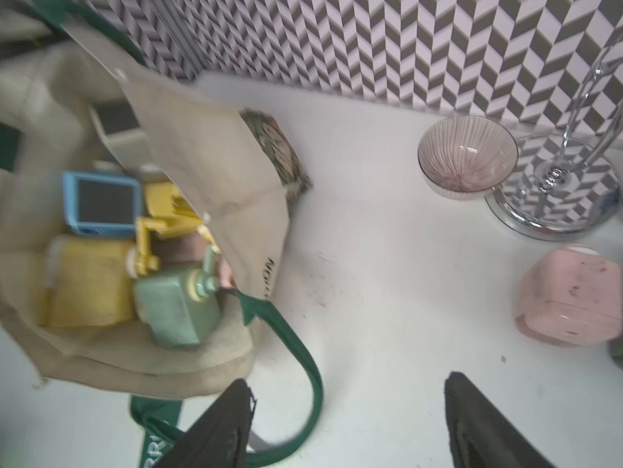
[request] Would the left arm have the shorter reach to the pink pencil sharpener located at (570, 303), if arms stood at the photo's left and right edges?
[reply] no
[request] If I tell someone standing where the camera is to look left of the green sharpener located at (176, 295) to find the pink pencil sharpener located at (570, 303), is that correct advice?
[reply] no
[request] Does the green sharpener located at (176, 295) fall inside the left half of the frame?
[reply] yes
